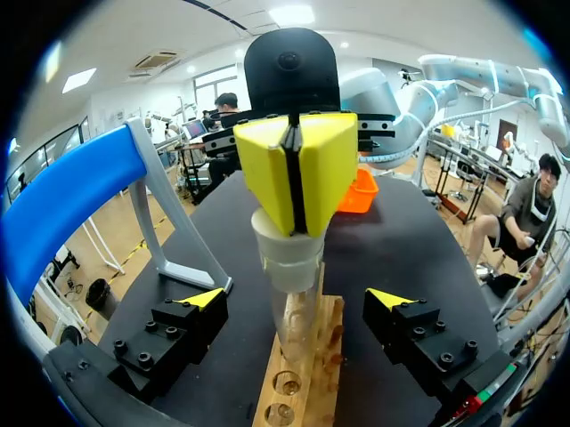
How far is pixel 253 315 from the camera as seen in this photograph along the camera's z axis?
240 mm

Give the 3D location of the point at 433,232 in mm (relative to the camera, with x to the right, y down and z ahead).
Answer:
(335, 24, 367)

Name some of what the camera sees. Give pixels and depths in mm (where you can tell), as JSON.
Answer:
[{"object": "wooden rack", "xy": [316, 392]}, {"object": "test tube", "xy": [299, 319]}, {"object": "counter", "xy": [405, 236], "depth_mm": 363}, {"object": "white stopper", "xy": [286, 254]}]

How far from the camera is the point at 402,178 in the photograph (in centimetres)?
215.7

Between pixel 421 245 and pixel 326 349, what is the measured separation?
0.298 meters

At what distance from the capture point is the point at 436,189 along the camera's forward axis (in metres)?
1.983

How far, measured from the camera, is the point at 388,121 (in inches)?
4.48

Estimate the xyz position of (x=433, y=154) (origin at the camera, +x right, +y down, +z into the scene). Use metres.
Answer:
(3.850, -1.900, 3.951)

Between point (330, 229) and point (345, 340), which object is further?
point (330, 229)

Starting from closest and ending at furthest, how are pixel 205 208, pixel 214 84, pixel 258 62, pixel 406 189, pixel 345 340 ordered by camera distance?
1. pixel 258 62
2. pixel 345 340
3. pixel 205 208
4. pixel 406 189
5. pixel 214 84

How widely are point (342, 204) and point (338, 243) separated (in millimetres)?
111

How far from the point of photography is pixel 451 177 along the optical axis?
9.278 feet

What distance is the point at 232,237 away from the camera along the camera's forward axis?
0.381 meters

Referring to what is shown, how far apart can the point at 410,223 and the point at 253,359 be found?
16.88 inches

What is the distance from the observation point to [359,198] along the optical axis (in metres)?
0.406

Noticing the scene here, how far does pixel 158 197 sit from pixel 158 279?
0.199m

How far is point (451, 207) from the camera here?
5.861 feet

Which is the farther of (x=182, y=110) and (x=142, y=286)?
(x=182, y=110)
